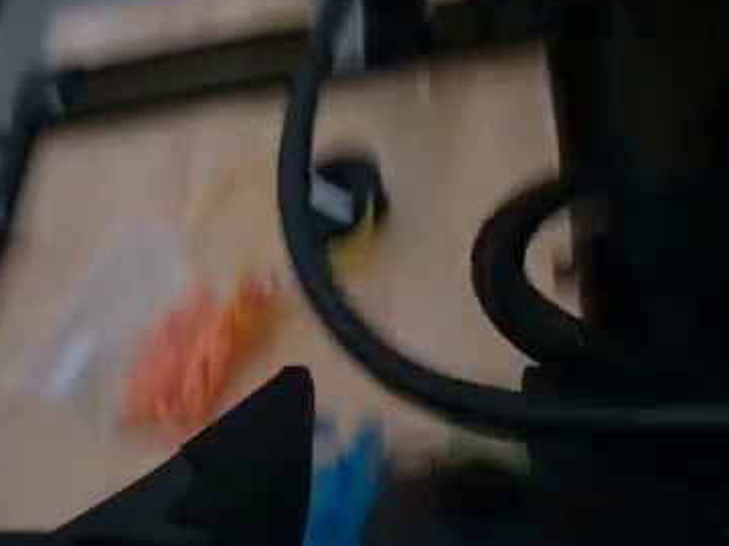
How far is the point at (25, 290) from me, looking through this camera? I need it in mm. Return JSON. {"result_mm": 545}
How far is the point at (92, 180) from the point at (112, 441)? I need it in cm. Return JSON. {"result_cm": 25.3}
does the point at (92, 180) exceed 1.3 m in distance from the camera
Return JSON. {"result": false}
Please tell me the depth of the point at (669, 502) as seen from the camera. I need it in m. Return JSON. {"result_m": 0.065}
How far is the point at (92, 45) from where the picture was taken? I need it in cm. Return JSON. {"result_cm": 67.6}
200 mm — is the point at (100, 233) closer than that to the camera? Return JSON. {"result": false}
